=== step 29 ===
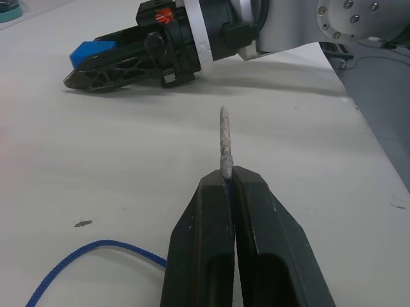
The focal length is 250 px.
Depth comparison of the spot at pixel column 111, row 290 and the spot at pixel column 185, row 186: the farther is the spot at pixel column 185, row 186.
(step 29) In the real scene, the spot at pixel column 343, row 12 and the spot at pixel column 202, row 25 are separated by 9.9 cm, point to point.
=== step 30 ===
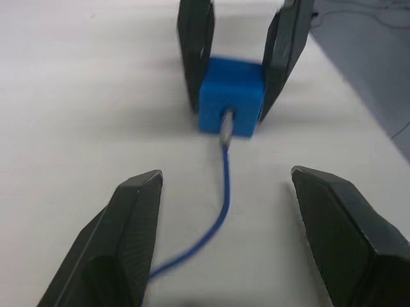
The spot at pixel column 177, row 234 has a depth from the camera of 9.5 cm.
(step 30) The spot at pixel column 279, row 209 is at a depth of 10.1 cm.
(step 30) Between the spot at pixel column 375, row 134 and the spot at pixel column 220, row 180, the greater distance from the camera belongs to the spot at pixel column 375, row 134.
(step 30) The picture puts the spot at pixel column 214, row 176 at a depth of 11.2 cm.
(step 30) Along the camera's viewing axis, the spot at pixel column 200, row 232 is 9.5 cm out.
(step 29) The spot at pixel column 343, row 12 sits 17.4 cm from the camera.
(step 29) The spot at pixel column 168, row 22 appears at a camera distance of 17.1 cm.
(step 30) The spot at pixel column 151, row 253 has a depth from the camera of 7.7 cm.
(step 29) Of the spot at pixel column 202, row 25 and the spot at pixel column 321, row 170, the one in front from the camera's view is the spot at pixel column 321, row 170.
